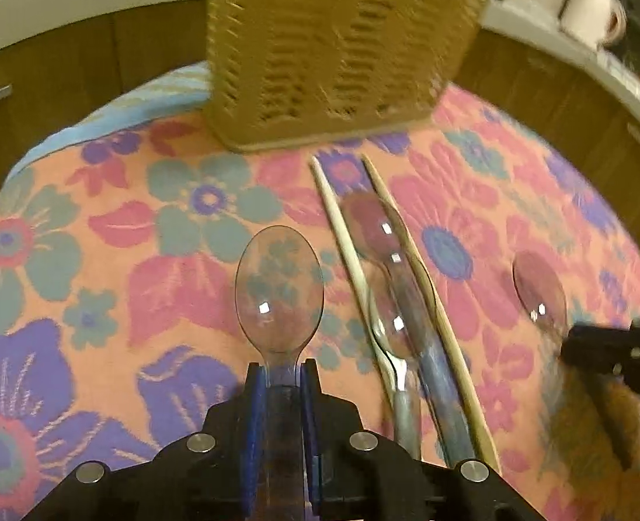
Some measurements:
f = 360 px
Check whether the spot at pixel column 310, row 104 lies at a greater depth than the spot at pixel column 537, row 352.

Yes.

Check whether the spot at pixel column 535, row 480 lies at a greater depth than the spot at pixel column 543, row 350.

No.

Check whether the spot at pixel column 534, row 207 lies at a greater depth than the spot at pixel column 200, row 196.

Yes.

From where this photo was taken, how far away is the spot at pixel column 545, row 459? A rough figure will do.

About 14 cm.

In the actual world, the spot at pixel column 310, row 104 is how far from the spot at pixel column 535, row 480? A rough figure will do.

About 24 cm.

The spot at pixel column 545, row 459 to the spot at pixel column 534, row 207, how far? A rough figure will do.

About 20 cm.

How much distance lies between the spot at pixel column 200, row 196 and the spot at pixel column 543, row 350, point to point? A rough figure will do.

About 21 cm.

